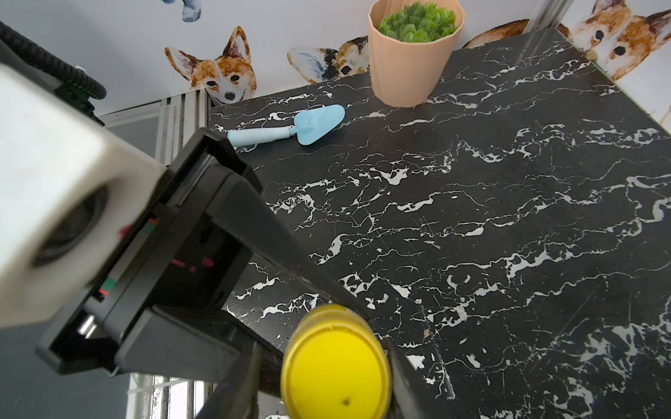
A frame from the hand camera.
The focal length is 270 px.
From the viewpoint of this photo, the yellow lid near (335, 378) is 80 mm away.
From the viewpoint of this photo, pixel (336, 85) is 511 mm away.
From the viewpoint of this photo, pixel (68, 337) is 94 mm away.
From the viewpoint of this photo, pixel (615, 256) is 348 mm away.
From the viewpoint of this photo, pixel (351, 200) is 402 mm away.
